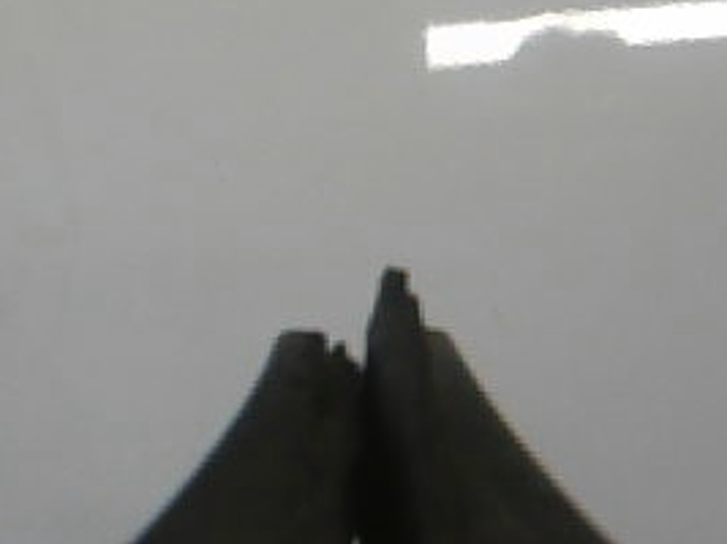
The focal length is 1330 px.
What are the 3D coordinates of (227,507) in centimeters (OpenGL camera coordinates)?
(-0.9, -1.6, -9.3)

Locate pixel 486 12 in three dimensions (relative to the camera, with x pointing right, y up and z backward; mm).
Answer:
(38, 80, -405)

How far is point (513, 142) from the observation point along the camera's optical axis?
0.41 metres

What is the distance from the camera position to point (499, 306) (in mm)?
411

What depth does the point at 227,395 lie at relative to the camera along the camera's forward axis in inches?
16.24

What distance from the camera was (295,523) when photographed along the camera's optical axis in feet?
0.30

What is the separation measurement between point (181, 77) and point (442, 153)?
0.275ft

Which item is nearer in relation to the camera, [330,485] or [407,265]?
[330,485]

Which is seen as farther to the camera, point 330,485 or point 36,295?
point 36,295

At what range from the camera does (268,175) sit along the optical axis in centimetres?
40.8

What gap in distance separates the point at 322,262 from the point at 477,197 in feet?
0.17

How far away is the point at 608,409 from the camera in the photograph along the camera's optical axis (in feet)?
1.35

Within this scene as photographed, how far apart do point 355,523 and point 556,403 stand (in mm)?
307

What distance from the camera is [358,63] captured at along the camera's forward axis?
1.332 feet

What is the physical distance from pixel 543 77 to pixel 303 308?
102 mm

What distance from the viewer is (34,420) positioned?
1.354 feet

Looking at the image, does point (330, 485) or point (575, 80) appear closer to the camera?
point (330, 485)

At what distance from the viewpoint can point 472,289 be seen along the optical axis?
0.41 meters

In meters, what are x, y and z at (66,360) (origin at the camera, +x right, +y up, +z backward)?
(-0.090, -0.026, -0.411)

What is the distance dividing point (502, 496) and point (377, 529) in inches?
0.80

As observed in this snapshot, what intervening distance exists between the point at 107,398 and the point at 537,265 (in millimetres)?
137
